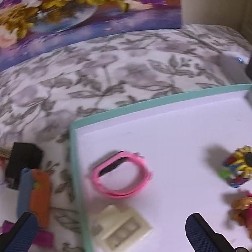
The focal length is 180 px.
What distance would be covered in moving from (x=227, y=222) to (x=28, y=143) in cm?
27.3

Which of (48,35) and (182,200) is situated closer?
(182,200)

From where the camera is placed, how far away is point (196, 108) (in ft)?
0.824

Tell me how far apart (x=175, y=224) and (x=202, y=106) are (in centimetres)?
17.1

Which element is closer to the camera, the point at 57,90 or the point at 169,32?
the point at 57,90

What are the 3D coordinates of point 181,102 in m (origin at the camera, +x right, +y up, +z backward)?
(0.077, 0.036, -0.242)

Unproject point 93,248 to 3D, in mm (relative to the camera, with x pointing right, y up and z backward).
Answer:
(-31, -120, -144)

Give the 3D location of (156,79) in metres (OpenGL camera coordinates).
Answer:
(0.052, 0.081, -0.296)

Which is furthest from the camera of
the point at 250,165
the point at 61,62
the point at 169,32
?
the point at 169,32

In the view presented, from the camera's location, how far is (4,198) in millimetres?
177

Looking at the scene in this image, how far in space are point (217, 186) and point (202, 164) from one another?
0.112 feet

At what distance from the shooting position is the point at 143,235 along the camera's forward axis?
137mm

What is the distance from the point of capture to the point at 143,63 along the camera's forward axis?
0.323 metres

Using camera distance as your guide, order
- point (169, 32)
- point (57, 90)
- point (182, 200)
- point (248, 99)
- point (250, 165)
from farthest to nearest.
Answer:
point (169, 32)
point (57, 90)
point (248, 99)
point (182, 200)
point (250, 165)

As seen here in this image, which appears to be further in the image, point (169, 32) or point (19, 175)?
point (169, 32)

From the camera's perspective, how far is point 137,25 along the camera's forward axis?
0.394 metres

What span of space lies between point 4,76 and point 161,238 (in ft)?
1.659

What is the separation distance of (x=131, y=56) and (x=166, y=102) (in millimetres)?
153

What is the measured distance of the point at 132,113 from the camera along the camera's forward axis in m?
0.240

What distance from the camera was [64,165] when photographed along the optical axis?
224mm

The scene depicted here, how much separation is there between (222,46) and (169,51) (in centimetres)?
14.6

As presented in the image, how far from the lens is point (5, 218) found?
161mm

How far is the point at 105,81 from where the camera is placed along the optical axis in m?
0.306
